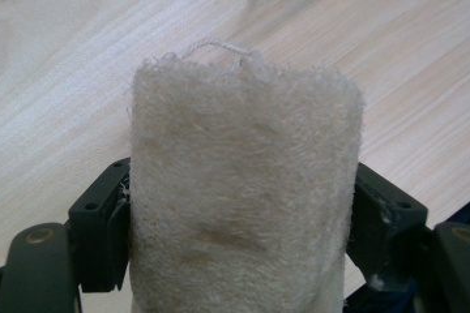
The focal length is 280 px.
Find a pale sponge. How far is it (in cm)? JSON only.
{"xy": [246, 127], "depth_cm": 6.1}
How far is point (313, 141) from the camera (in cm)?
6.3
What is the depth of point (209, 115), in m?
0.061
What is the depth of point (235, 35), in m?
0.156
